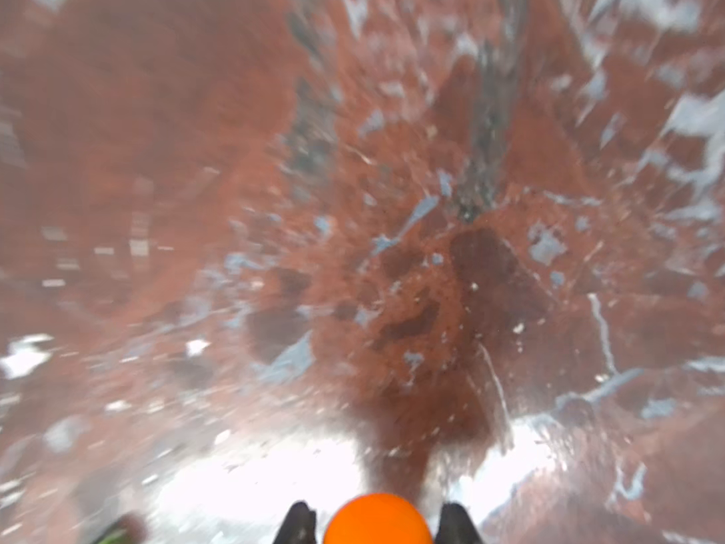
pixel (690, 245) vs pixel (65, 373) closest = pixel (690, 245)
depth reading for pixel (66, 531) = 5.4 inches
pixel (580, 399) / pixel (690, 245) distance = 1.7 inches
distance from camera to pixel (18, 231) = 4.8 inches
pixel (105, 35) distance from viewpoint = 4.4 inches
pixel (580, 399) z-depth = 4.4 inches
